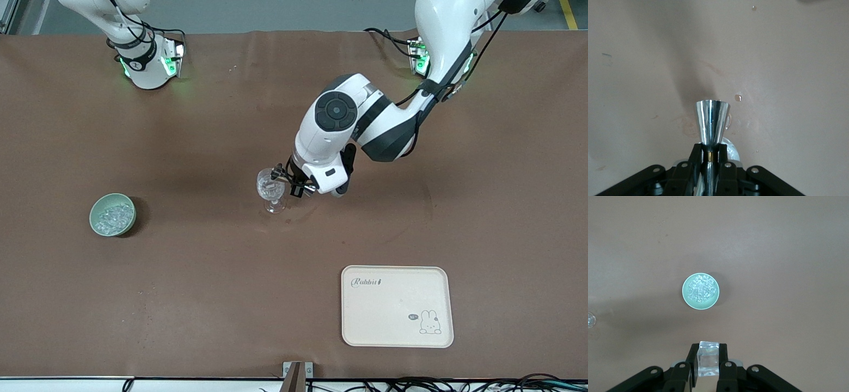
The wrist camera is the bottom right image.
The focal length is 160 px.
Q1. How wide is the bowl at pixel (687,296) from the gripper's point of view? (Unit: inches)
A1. 5.4 inches

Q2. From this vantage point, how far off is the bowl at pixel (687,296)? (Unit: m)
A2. 0.589 meters

